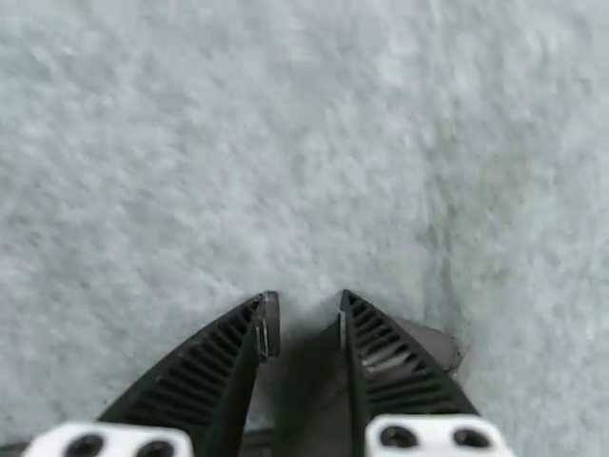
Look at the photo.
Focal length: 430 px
(1) Not the pixel distance, the real one: how far is the spot at pixel <15, 131> from the spot at pixel <180, 22>? Measure in centimeters.
Solution: 4.7 centimeters.
(2) Please report the distance between the lens and the spot at pixel <522, 293>. Measure in centimeters.
Solution: 12.8 centimeters.
(3) How far away from the viewer does the spot at pixel <180, 22> sit? Measure in centimeters.
Solution: 9.7 centimeters.
(4) Which one is closer to the lens, the spot at pixel <575, 345> or the spot at pixel <40, 221>, in this image?
Solution: The spot at pixel <40, 221>.
